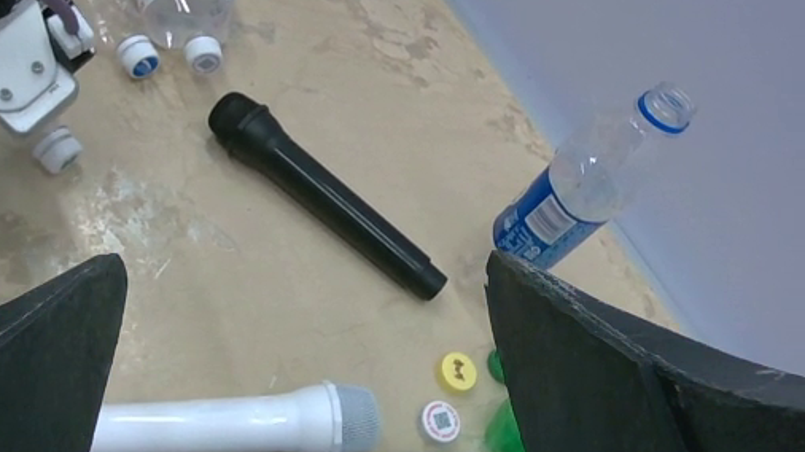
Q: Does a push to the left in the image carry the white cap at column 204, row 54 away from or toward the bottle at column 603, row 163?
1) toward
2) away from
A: 2
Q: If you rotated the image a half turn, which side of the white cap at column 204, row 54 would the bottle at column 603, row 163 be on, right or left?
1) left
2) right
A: 1
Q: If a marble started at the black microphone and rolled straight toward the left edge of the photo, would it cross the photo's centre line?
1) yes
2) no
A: 2
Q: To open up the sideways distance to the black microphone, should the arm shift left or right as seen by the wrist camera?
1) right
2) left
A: 1
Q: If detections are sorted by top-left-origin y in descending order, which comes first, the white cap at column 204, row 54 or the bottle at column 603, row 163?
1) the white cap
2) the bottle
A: 2
